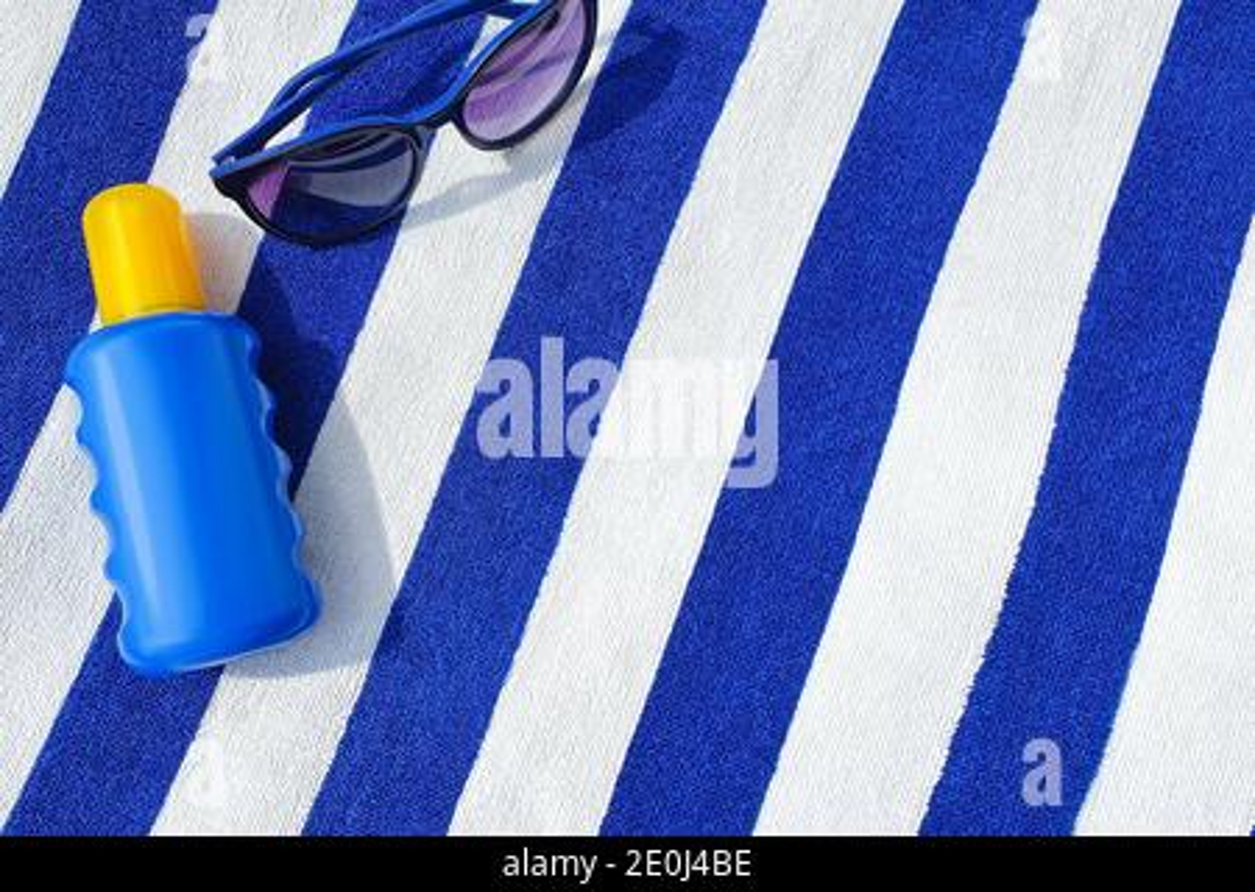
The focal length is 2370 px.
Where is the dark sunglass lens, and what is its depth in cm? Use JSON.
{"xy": [338, 185], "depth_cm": 86.1}
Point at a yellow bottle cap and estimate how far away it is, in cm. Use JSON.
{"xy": [140, 255], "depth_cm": 82.5}
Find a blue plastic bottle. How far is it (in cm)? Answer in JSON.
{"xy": [179, 450], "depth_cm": 82.2}
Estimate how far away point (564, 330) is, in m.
0.873
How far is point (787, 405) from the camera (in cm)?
87.0
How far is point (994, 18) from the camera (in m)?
0.887
